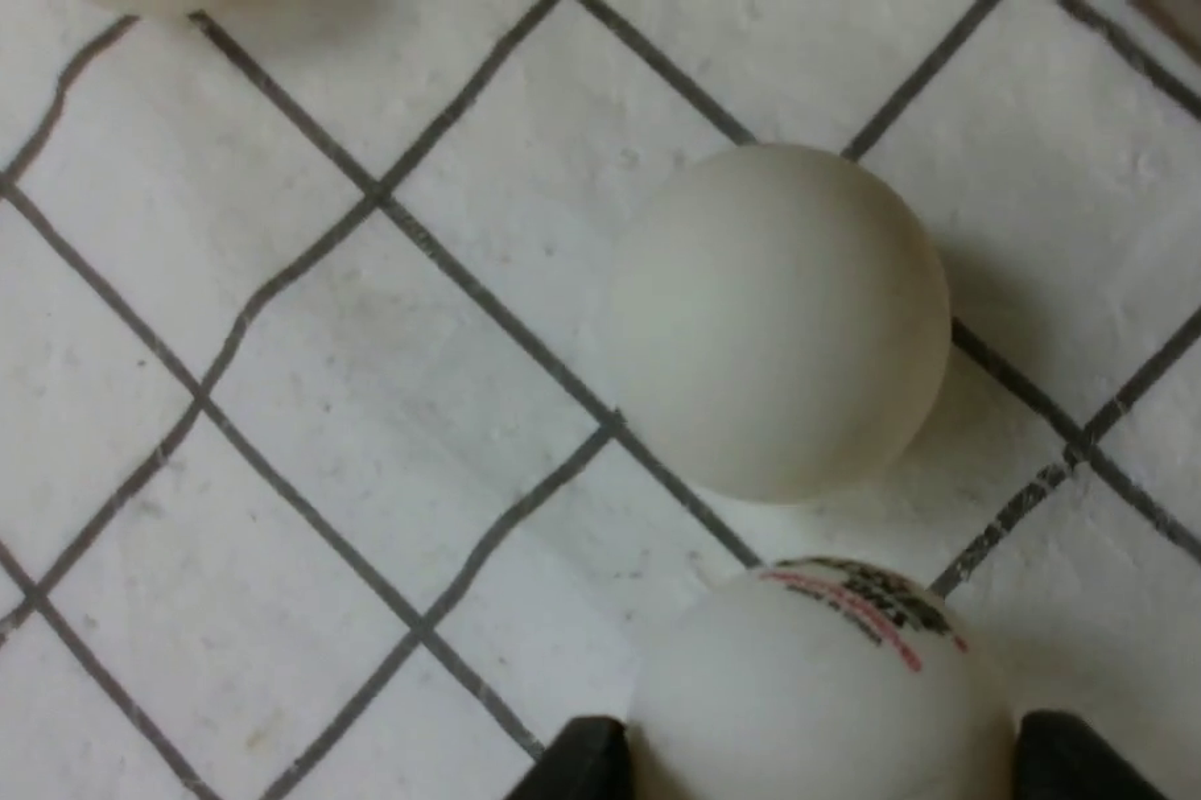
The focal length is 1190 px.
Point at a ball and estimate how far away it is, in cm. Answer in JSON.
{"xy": [775, 345], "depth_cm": 12.3}
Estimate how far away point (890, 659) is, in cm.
11.3
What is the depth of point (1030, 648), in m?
0.149
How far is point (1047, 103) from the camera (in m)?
0.154
